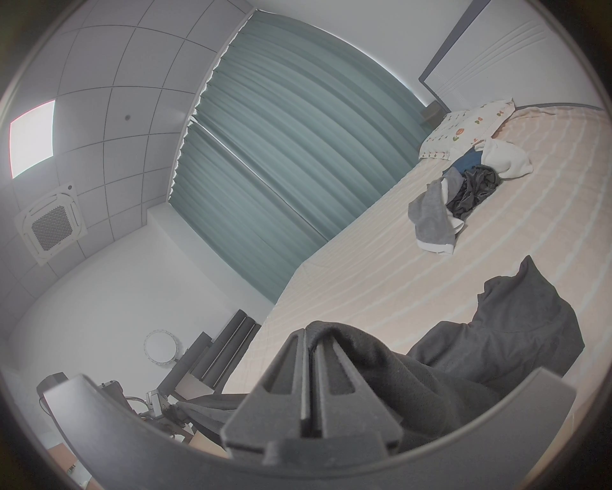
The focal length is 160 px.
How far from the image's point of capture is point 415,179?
874 mm

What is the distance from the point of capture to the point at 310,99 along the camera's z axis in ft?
4.21

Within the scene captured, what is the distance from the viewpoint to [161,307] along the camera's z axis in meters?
1.90

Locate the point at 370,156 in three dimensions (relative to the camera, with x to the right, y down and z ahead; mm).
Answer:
(616, -841, 1398)

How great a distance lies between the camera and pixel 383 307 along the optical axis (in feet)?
1.38

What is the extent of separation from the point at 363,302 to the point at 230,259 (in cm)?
261.5

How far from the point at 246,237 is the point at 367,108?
7.120 feet

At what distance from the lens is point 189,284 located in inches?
92.88

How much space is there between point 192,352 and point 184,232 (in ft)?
6.37

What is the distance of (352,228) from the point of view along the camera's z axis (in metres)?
1.29

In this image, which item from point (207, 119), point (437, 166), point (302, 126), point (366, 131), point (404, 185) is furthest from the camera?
point (207, 119)

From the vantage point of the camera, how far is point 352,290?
2.035ft

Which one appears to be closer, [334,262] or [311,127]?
[334,262]

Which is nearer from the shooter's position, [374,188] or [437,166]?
[437,166]

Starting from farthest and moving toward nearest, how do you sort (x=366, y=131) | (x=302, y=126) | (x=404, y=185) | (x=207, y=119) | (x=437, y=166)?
(x=207, y=119) → (x=302, y=126) → (x=366, y=131) → (x=404, y=185) → (x=437, y=166)

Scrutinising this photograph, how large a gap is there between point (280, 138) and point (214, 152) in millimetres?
960

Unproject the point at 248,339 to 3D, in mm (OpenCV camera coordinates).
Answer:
(-860, 1436, 2229)

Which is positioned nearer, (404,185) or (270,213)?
(404,185)

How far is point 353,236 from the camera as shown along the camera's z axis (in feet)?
3.58

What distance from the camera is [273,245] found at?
2.26m

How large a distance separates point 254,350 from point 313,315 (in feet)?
1.72

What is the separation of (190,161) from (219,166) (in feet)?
2.04

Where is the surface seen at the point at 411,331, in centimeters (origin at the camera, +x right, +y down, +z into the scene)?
(22.8, 18.5, 29.3)
